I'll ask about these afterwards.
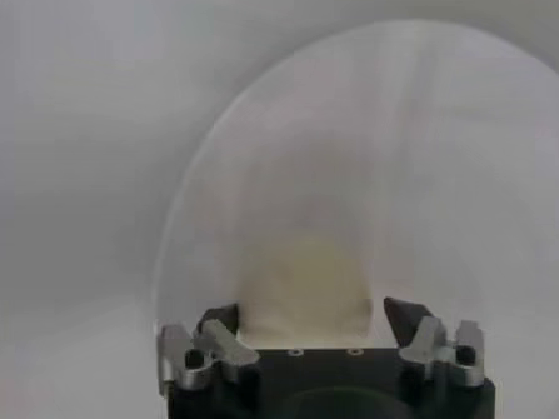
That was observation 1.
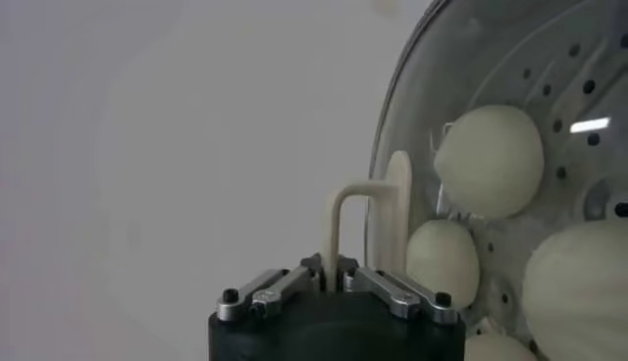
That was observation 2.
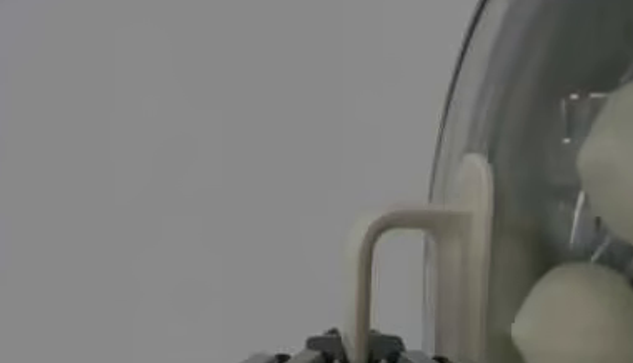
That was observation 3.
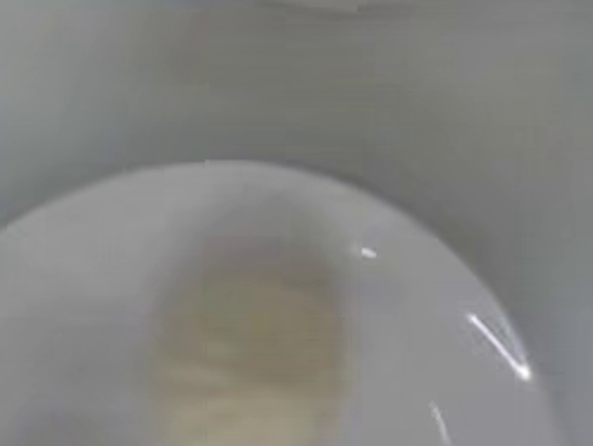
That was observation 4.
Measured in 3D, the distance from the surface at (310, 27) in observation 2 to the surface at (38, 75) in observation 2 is forty-three centimetres.
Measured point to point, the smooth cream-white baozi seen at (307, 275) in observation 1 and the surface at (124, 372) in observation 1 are eleven centimetres apart.
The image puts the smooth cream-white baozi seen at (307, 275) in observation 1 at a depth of twenty-four centimetres.
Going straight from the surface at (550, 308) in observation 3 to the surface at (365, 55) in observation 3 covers thirty-two centimetres.
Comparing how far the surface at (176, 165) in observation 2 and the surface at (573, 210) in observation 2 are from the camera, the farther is the surface at (176, 165) in observation 2.
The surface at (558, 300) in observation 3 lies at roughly twenty-seven centimetres from the camera.
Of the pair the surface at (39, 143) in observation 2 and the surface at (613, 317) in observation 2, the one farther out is the surface at (39, 143) in observation 2.
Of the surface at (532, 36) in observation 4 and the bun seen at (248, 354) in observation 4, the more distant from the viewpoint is the surface at (532, 36) in observation 4.
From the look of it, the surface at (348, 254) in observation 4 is thirty-three centimetres from the camera.
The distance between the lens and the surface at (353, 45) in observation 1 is twenty-two centimetres.
